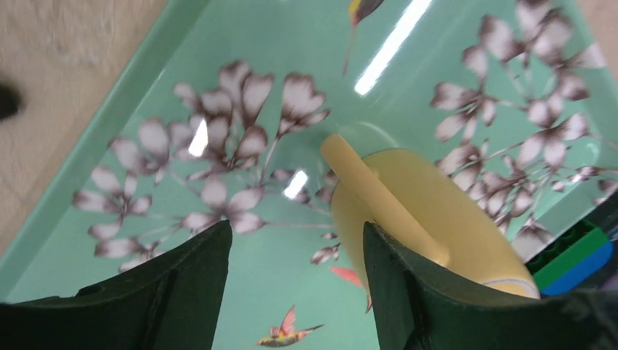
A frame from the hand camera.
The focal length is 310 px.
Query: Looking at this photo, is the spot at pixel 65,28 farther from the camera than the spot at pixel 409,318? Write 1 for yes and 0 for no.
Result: 1
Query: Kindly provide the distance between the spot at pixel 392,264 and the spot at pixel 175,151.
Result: approx. 13.9cm
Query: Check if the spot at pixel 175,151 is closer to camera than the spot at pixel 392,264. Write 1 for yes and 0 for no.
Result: 0
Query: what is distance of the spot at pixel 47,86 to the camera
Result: approx. 15.7cm
